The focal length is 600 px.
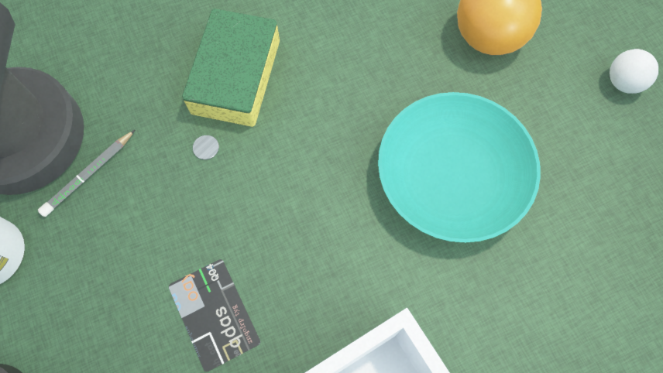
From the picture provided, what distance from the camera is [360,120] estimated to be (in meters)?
0.595

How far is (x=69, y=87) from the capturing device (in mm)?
610

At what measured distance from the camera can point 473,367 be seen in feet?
1.692

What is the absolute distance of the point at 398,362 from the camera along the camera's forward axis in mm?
514

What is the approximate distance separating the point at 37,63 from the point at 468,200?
46.2 centimetres

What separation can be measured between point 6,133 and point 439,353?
1.388 ft

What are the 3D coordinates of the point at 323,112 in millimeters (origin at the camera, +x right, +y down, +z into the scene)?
(-8, -74, 598)

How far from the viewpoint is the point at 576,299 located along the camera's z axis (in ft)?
1.754

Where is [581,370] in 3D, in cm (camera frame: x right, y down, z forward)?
(21.5, 15.8, 51.4)

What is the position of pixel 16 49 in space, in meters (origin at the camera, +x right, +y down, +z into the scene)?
(-0.331, -0.145, 0.625)

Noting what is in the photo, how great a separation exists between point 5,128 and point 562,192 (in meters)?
0.508

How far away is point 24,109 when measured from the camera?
0.526 meters

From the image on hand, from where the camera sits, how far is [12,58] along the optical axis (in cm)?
62.2

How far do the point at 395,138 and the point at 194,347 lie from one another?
263mm

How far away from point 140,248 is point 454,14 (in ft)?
1.315

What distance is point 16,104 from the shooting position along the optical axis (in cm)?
51.3

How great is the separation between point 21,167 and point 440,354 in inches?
16.25

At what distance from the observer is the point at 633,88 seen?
22.74 inches
